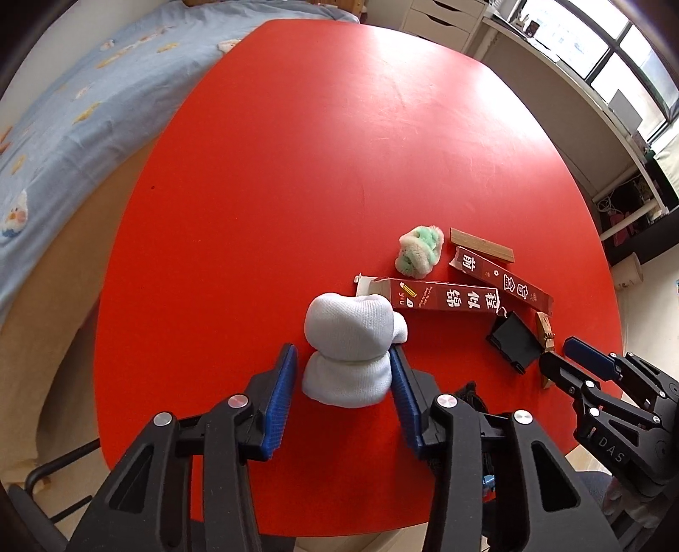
the point at (450, 300) camera range: 5.2 inches
the point at (246, 177) to the point at (182, 416) straight line: 5.9 inches
the point at (195, 319) z-depth: 4.8 inches
camera-to-point at (182, 416) distance: 4.1 inches
the point at (413, 218) observed depth: 6.5 inches
distance from camera to the point at (200, 164): 6.0 inches
closest between the point at (254, 97) and the point at (246, 177): The point at (246, 177)
